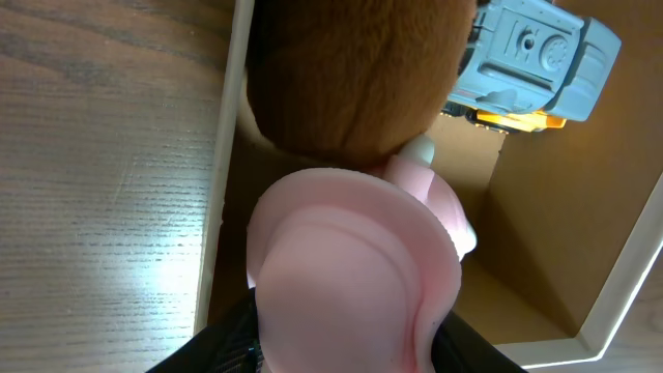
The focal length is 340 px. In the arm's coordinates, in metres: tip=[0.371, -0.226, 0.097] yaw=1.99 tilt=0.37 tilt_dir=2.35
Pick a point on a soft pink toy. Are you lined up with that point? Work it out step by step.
Soft pink toy: pixel (353, 264)
Where the gripper would land: (329, 305)
Gap right in the image ≈ 0.001 m
Gap up in the image ≈ 0.020 m
Image right, in the arm's axes = (cos(yaw), sin(yaw)) = (cos(1.99), sin(1.99)) = (-0.407, 0.913)
Image up, in the arm's axes = (-sin(yaw), cos(yaw)) = (-0.913, -0.407)
Move = gap right × image right + gap up × image up = 0.001 × (-0.407, 0.913) + 0.020 × (-0.913, -0.407) = (-0.019, -0.007) m
Target = tip + move = (0.371, -0.226) + (-0.019, -0.007) = (0.352, -0.233) m
Length of the move = √((-0.019)² + (-0.007)²) = 0.02025 m
Lined up (within 0.02 m)? 0.02025 ≥ 0.02, so no
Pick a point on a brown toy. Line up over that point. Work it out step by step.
Brown toy: pixel (353, 61)
Where the gripper would land: (329, 305)
Gap right in the image ≈ 0.016 m
Gap up in the image ≈ 0.065 m
Image right, in the arm's axes = (cos(yaw), sin(yaw)) = (cos(1.99), sin(1.99)) = (-0.407, 0.913)
Image up, in the arm's axes = (-sin(yaw), cos(yaw)) = (-0.913, -0.407)
Move = gap right × image right + gap up × image up = 0.016 × (-0.407, 0.913) + 0.065 × (-0.913, -0.407) = (-0.066, -0.012) m
Target = tip + move = (0.371, -0.226) + (-0.066, -0.012) = (0.305, -0.238) m
Length of the move = √((-0.066)² + (-0.012)²) = 0.067 m
Lined up already (within 0.02 m)? 0.067 ≥ 0.02, so no
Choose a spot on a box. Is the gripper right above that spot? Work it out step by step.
Box: pixel (557, 188)
Where the gripper would land: (329, 305)
Gap right in the image ≈ 0.151 m
Gap up in the image ≈ 0.003 m
Image right, in the arm's axes = (cos(yaw), sin(yaw)) = (cos(1.99), sin(1.99)) = (-0.407, 0.913)
Image up, in the arm's axes = (-sin(yaw), cos(yaw)) = (-0.913, -0.407)
Move = gap right × image right + gap up × image up = 0.151 × (-0.407, 0.913) + 0.003 × (-0.913, -0.407) = (-0.064, 0.137) m
Target = tip + move = (0.371, -0.226) + (-0.064, 0.137) = (0.307, -0.089) m
Length of the move = √((-0.064)² + 0.137²) = 0.151 m
Lined up (within 0.02 m)? 0.151 ≥ 0.02, so no
